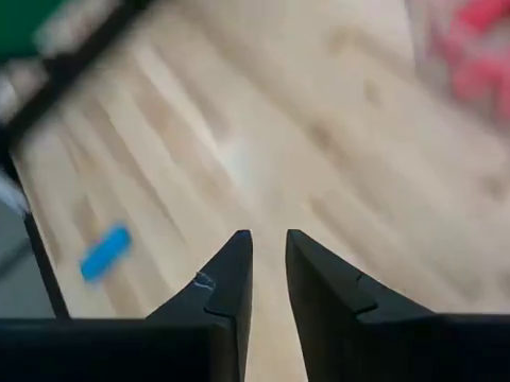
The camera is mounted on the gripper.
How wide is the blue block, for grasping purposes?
3.4 centimetres.
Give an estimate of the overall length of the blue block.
8.1 centimetres.
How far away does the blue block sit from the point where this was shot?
42.6 centimetres.
